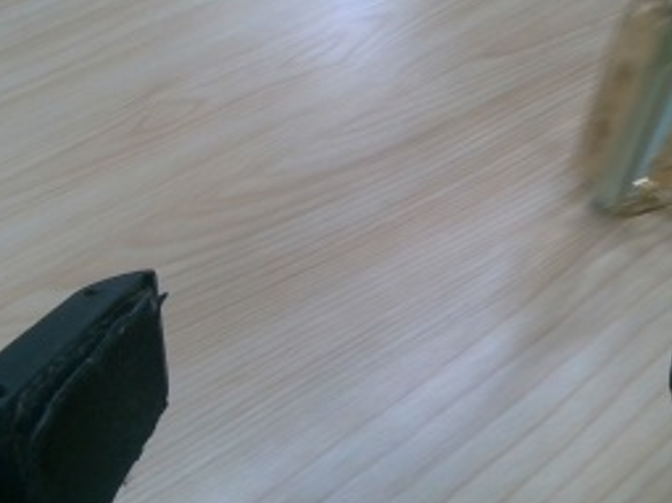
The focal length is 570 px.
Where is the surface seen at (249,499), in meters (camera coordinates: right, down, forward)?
(-0.024, 0.069, 0.158)

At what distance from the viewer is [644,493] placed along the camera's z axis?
152 millimetres

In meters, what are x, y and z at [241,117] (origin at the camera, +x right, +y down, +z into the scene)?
(-0.039, -0.056, 0.241)

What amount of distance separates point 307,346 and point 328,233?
0.147ft

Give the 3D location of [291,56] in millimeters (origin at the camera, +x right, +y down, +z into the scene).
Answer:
(-20, -88, 260)

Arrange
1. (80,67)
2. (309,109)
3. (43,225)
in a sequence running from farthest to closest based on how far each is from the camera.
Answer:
(80,67) > (309,109) > (43,225)

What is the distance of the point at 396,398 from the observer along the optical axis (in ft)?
0.564

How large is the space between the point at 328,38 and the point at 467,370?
16.9 cm

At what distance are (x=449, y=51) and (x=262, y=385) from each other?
172 millimetres

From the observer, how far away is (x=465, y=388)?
17.2 centimetres

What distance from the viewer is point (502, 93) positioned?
0.242 meters

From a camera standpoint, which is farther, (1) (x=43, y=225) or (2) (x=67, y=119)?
(2) (x=67, y=119)

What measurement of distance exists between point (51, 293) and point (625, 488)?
0.626ft

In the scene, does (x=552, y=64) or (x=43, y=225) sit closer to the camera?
(x=43, y=225)

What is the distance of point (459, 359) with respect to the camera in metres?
0.177

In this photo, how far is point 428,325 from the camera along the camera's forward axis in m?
0.185

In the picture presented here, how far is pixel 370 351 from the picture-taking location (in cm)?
18.1

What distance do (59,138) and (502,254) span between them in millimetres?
184

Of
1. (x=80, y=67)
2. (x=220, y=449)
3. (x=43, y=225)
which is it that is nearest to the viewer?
(x=220, y=449)

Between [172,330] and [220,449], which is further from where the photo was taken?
[172,330]

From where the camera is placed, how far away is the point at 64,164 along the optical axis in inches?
9.15

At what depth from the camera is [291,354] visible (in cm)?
18.2

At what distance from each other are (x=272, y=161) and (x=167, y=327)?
78 millimetres
